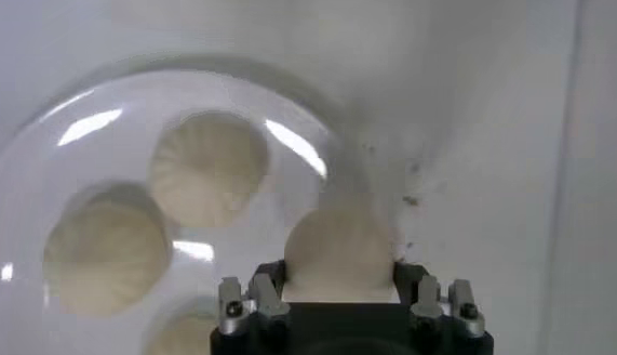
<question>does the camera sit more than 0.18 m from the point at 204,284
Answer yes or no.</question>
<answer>yes</answer>
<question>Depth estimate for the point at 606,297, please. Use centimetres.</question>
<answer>Looks like 33.9 cm.</answer>
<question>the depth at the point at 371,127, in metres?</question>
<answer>Roughly 0.314 m from the viewpoint.</answer>
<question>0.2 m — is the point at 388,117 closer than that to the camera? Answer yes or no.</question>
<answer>no</answer>
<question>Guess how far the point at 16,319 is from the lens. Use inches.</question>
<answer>10.6 in or so.</answer>
